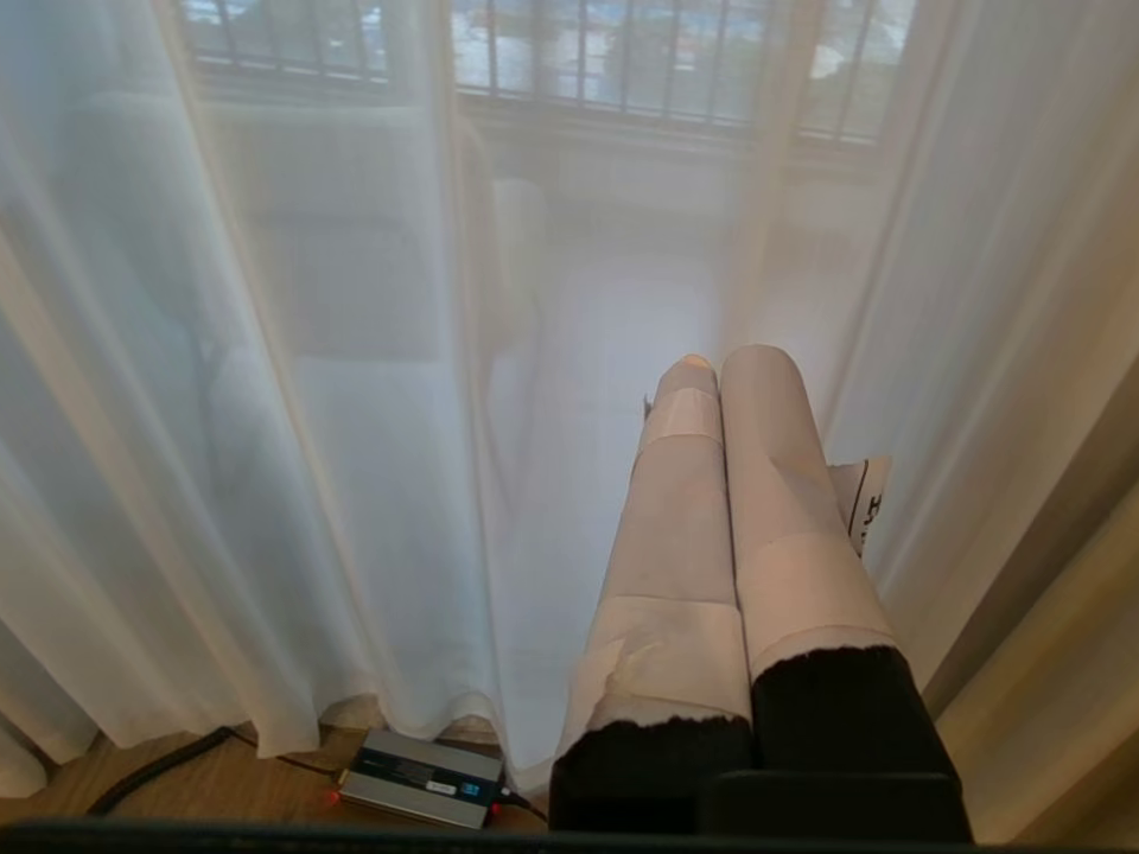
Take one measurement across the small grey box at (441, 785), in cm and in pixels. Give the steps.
Real size: about 22.3 cm
Endpoints: (351, 763), (498, 799)
Apparent size = sqrt((498 - 351)^2 + (799 - 763)^2) = 151 px
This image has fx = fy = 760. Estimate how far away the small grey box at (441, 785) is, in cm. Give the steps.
Distance from the camera = focal length * real size / apparent size = 760 * 22.3 / 151 = 112.2 cm
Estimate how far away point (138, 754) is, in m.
1.075
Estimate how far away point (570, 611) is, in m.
0.881
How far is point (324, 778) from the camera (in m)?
1.106
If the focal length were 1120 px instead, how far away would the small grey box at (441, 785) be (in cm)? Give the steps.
Distance from the camera = focal length * real size / apparent size = 1120 * 22.3 / 151 = 165.4 cm
